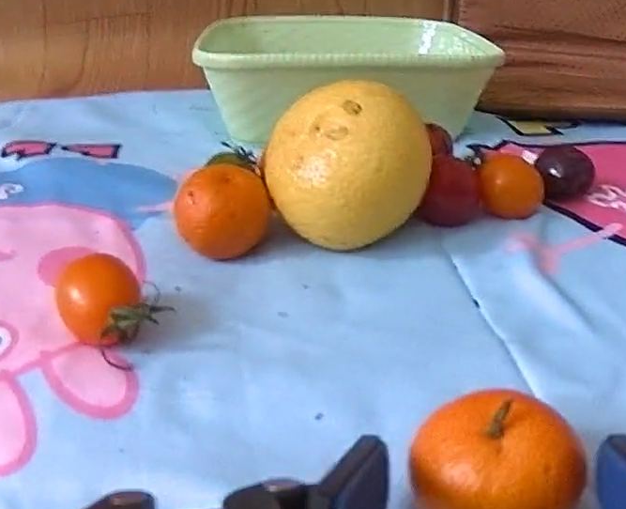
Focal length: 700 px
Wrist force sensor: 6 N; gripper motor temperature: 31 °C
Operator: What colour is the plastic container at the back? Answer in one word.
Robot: Green
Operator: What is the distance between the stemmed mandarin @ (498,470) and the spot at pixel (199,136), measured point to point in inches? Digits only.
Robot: 12.4
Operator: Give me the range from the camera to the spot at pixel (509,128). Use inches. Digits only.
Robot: 16.4
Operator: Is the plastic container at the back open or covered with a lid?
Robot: Open, with no lid
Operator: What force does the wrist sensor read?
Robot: 6 N
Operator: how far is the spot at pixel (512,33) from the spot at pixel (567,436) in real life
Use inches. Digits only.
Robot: 19.0
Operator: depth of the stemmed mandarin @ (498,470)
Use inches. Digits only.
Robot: 5.3
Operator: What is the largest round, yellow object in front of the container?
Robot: It is a large yellow citrus fruit.
